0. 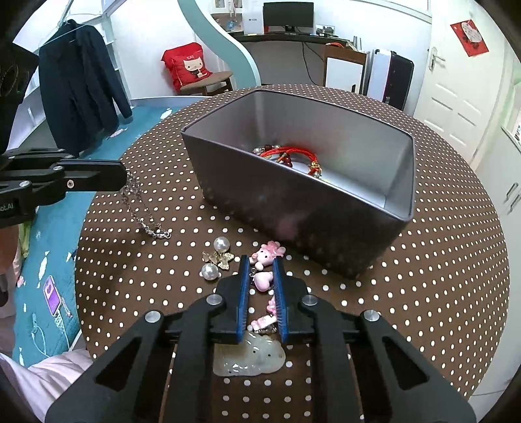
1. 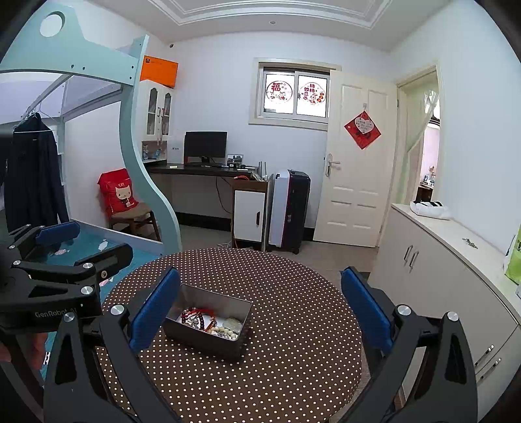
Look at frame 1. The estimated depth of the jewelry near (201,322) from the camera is 0.329 meters.
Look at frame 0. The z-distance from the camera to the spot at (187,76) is 1.324 meters.
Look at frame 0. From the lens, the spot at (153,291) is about 0.119 meters away.
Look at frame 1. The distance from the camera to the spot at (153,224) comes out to 1.807 meters.
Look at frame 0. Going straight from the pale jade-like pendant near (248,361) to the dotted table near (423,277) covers 0.136 meters.
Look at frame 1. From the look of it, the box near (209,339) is 0.246 meters from the camera.
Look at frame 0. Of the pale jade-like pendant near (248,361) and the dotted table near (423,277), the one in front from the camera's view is the pale jade-like pendant.
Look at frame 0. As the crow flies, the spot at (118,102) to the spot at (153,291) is 1.307 meters.
